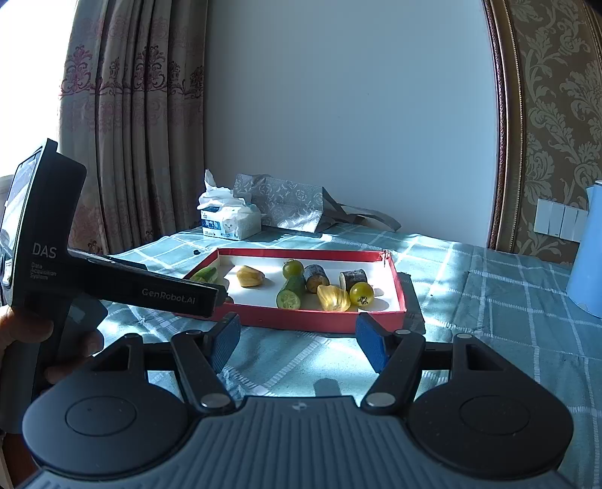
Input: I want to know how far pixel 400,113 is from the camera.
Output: 75.6 cm
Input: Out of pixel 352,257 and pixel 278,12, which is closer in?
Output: pixel 352,257
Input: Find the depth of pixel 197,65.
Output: 111.3 cm
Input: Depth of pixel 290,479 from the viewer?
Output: 3.6 cm
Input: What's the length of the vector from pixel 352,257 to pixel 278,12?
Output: 107.2 cm
